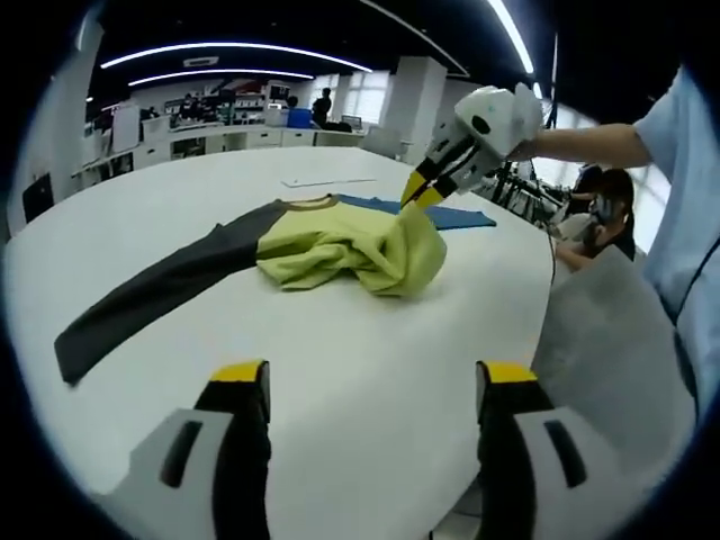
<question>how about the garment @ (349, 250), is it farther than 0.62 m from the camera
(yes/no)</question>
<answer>no</answer>
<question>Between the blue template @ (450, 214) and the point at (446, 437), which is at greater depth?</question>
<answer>the blue template @ (450, 214)</answer>
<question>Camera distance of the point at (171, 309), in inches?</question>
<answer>around 7 in</answer>
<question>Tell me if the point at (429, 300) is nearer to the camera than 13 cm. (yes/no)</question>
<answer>no</answer>
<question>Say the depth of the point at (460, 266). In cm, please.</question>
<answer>around 36 cm</answer>
